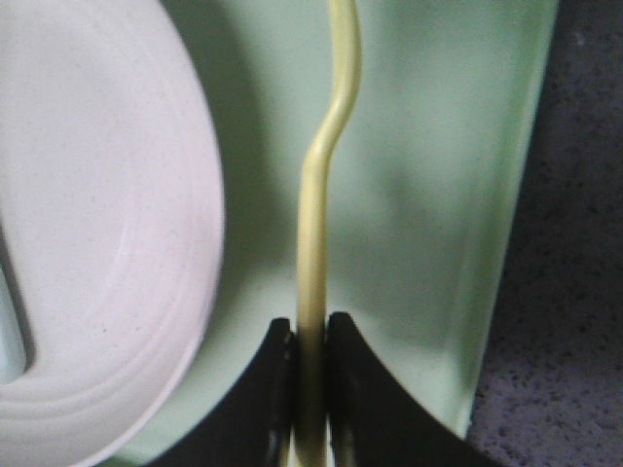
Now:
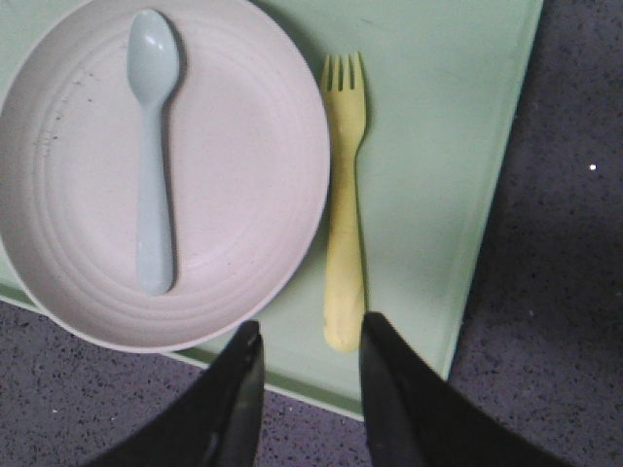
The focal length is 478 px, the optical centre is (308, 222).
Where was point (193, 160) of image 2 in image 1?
[24, 171]
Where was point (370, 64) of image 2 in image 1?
out of view
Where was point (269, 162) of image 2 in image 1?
[142, 168]
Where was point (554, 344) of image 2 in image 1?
[609, 426]
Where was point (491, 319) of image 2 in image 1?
[511, 392]
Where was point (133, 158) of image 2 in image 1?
out of view
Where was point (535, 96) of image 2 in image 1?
[581, 19]
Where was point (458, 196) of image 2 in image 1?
[453, 204]
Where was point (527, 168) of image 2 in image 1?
[566, 150]
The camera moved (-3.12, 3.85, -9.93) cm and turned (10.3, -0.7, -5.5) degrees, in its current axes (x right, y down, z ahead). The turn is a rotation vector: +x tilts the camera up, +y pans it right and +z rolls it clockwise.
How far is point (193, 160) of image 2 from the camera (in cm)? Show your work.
Match in image 1: (24, 171)
Lens distortion: small
Corrected for the turn = (24, 171) rotated by (-10.3, 0.7, 5.5) degrees = (36, 231)
Shift in x = 36 - 193 = -157 px
Pixels from centre = 36 - 308 = -272 px
Depth = (focal length · move right - pixels from centre · move ahead) / shift = (478 · (-3.12) - (-272) · (-9.93)) / (-157) = (-1491.36 - 2700.96) / (-157) = -4192.32 / (-157) = 26.7 cm
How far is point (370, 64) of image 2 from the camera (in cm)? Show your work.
Match in image 1: out of view, so can't triangulate
Depth by eye ≈ 25.6 cm
